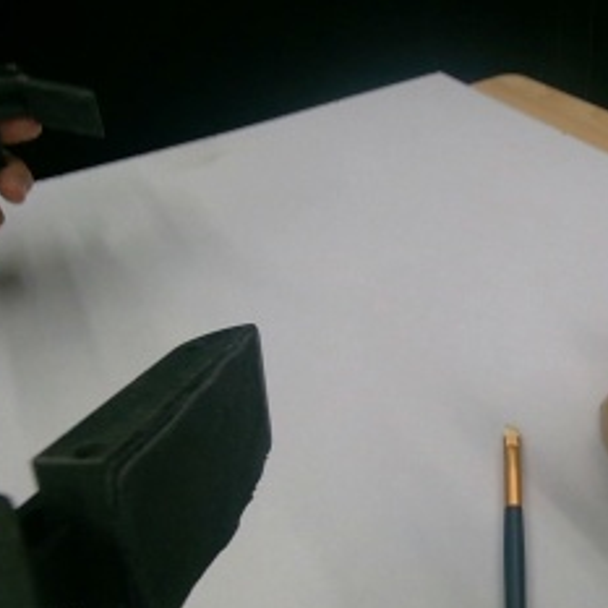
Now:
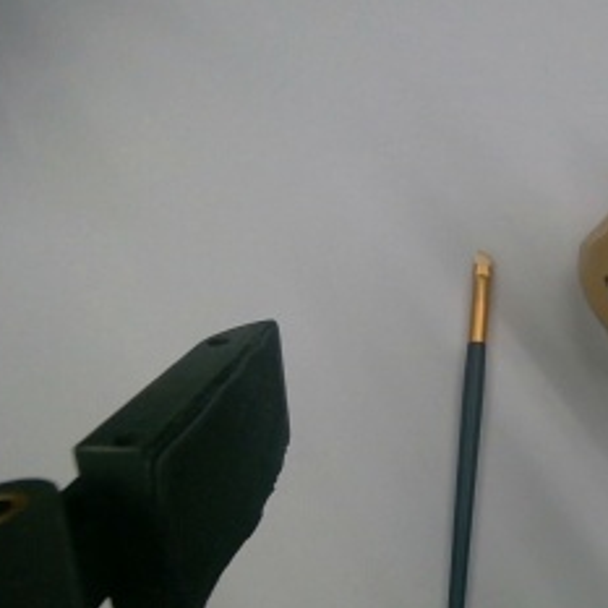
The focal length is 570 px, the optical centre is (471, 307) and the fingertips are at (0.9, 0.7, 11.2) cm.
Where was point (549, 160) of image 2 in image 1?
[558, 348]
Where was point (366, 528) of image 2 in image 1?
out of view
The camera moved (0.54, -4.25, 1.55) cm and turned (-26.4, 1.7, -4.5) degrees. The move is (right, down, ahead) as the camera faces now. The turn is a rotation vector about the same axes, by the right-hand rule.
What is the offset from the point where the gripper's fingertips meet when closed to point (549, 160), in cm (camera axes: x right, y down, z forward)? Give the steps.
Match in image 1: (558, 348)
Lens distortion: small
Corrected for the turn = (558, 348) rotated by (26.4, -1.7, 4.5) degrees = (554, 81)
Shift in y = 81 - 160 = -79 px
Pixels from centre = 81 - 307 = -226 px
Depth = (focal length * move down - pixels from centre * move ahead) / shift = (570 * (-4.25) - (-226) * 1.55) / (-79) = (-2422.5 - (-350.3)) / (-79) = -2072.2 / (-79) = 26.2 cm
Right of the camera = (x - centre x) * depth / focal length = (549 - 471) * 26.2 / 570 = 3.6 cm
Down from the camera = (y - centre y) * depth / focal length = (160 - 307) * 26.2 / 570 = -6.8 cm
From the fingertips = (right, down, depth) - fingertips = (3.6, -6.8, 26.2) - (0.9, 0.7, 11.2) = (2.7, -7.5, 15.0) cm
Would the fingertips close on that exact spot? no
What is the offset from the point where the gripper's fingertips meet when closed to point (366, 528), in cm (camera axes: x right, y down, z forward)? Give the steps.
Match in image 1: out of view, so can't triangulate
Depth ≈ 20.3 cm
Right of the camera = (x - centre x) * depth / focal length = (366 - 471) * 20.3 / 570 = -3.7 cm
Down from the camera = (y - centre y) * depth / focal length = (528 - 307) * 20.3 / 570 = 7.9 cm
From the fingertips = (right, down, depth) - fingertips = (-3.7, 7.9, 20.3) - (0.9, 0.7, 11.2) = (-4.6, 7.2, 9.1) cm
Would the fingertips close on that exact spot? no
